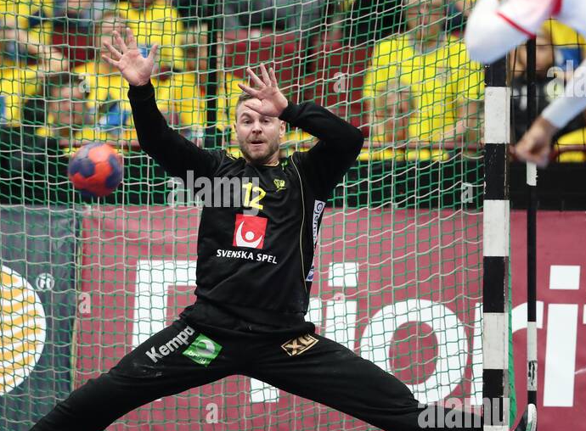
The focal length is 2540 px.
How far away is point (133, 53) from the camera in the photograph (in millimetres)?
13205

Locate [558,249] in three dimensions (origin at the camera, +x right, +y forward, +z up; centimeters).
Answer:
(171, 1644, -22)

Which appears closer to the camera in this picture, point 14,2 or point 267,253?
point 267,253

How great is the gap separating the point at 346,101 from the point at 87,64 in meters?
2.37

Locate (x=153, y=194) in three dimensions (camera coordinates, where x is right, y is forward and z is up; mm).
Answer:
(-946, 17152, 141)

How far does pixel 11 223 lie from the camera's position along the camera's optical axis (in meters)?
16.4

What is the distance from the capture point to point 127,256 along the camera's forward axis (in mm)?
16457

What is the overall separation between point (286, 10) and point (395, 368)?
2951 millimetres

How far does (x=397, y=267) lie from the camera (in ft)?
53.8

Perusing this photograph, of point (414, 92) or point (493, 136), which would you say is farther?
point (414, 92)

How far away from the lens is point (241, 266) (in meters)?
13.4

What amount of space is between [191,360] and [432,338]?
11.1 feet

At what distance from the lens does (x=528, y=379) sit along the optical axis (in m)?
14.8

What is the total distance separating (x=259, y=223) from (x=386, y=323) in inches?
112

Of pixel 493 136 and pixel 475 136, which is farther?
pixel 475 136

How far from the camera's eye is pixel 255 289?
524 inches

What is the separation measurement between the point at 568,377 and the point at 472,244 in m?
1.04

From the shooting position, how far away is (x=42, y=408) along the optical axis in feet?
52.8

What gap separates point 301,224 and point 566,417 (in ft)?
10.7

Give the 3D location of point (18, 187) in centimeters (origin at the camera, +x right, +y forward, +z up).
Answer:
(-187, 1722, 19)

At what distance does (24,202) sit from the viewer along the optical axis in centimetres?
1669
